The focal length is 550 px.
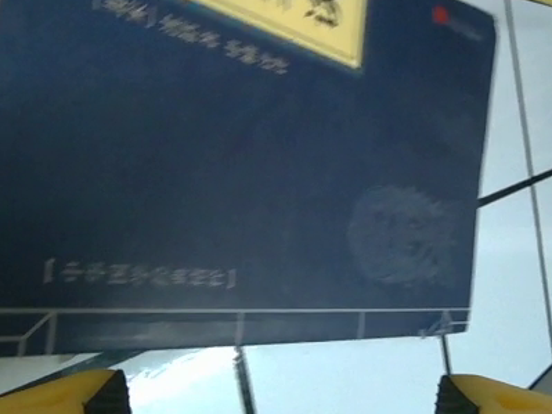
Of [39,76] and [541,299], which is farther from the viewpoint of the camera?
[541,299]

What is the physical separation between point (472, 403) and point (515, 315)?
20.6 cm

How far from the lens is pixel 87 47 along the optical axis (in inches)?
4.69

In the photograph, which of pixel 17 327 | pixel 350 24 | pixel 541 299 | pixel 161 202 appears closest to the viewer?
pixel 17 327

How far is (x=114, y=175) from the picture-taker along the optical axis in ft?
0.403

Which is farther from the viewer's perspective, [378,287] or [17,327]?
[378,287]

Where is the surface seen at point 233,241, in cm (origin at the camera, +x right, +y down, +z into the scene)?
(-1.1, 0.9, 14.4)

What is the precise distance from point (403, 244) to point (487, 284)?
0.078m

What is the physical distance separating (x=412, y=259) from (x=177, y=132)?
0.103 meters

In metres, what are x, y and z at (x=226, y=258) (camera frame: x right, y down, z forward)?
(-0.013, 0.013, 0.143)

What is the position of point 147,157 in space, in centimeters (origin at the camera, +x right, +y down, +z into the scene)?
(-3.0, -1.2, 12.8)

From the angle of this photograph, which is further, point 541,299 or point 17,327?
point 541,299

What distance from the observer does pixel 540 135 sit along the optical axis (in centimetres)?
29.1

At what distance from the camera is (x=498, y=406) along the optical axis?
3.06 inches

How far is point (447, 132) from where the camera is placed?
0.212 metres

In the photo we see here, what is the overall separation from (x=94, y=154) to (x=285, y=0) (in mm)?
74

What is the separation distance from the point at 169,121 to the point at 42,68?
0.031 metres

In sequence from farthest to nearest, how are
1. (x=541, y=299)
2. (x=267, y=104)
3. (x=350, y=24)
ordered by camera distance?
(x=541, y=299)
(x=350, y=24)
(x=267, y=104)

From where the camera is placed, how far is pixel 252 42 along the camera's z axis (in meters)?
0.148

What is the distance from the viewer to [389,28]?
0.614 feet

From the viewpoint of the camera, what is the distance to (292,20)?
0.158 metres

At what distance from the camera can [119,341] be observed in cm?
12.4

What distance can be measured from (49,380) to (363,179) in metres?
0.109
